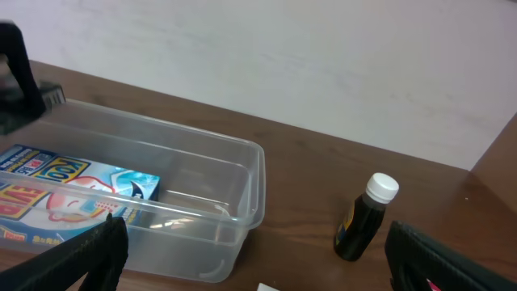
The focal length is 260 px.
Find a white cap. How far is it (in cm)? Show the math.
Pixel: (383, 185)
Edge pixels: (376, 200), (388, 176)
Apparent span = sqrt((388 - 376)^2 + (200 - 176)^2) = 27 px
True span: about 3.1 cm
Distance = focal length * true span / apparent span = 260 * 3.1 / 27 = 29.9 cm
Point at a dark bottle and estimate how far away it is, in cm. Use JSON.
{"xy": [359, 225], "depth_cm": 29.6}
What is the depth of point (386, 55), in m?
0.538
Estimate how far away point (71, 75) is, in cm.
56.6
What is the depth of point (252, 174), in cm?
28.6
